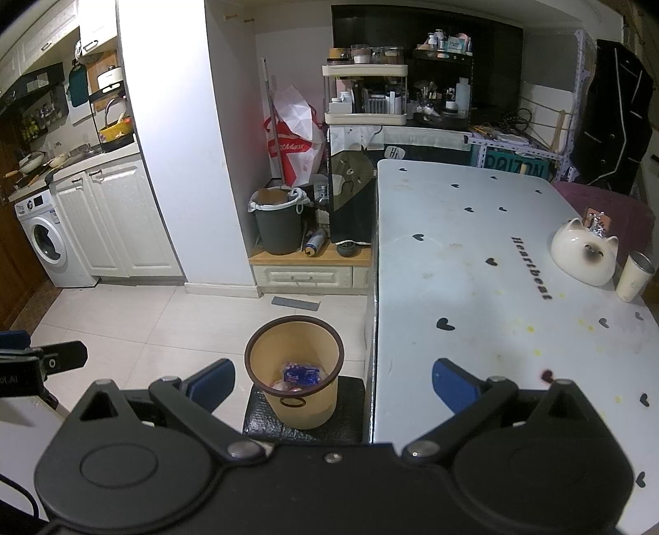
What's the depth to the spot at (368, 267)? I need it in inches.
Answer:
Roughly 55.1 in.
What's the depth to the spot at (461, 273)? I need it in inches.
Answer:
Roughly 21.7 in.
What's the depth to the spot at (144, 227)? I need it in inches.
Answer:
Roughly 53.4 in.
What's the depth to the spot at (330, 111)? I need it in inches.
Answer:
Roughly 40.9 in.
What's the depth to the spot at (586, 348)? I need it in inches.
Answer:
Roughly 15.5 in.
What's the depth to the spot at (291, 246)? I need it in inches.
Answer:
Roughly 55.7 in.
